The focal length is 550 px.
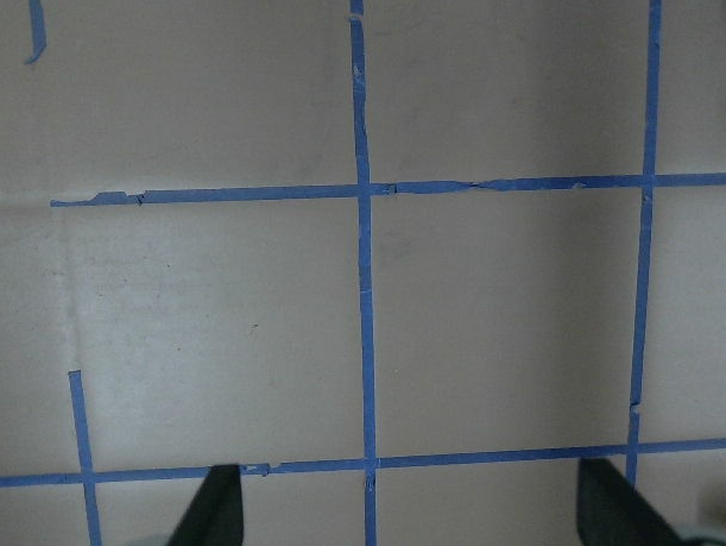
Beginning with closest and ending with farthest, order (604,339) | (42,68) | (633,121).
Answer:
(42,68)
(633,121)
(604,339)

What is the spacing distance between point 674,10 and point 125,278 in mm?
491

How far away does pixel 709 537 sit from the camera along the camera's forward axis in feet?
1.674

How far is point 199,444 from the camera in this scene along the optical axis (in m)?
0.477

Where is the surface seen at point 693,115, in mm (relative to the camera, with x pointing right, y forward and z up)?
(271, 452, 129)

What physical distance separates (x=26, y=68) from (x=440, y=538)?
524mm

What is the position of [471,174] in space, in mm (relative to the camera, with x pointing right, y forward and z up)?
(88, 451, 81)

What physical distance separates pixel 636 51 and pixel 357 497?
1.454 ft

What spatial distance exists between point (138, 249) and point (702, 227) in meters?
0.472

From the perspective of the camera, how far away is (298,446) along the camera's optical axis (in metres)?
0.482

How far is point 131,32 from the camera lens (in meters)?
0.421

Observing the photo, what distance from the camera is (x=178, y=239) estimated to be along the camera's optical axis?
17.67 inches

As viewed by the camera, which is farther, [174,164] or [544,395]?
[544,395]

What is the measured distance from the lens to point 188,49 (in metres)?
0.425

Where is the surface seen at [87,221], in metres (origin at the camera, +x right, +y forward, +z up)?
(-0.221, 0.443, 0.041)

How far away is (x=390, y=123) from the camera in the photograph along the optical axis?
0.441m

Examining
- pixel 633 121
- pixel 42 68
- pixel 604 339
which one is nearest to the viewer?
pixel 42 68

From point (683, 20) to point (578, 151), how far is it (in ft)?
0.428

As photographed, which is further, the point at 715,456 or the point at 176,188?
the point at 715,456

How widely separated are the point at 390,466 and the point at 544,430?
5.58 inches

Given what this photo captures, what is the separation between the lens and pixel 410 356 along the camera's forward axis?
47.4 centimetres

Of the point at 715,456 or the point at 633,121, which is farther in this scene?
the point at 715,456

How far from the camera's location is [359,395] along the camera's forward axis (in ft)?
1.566
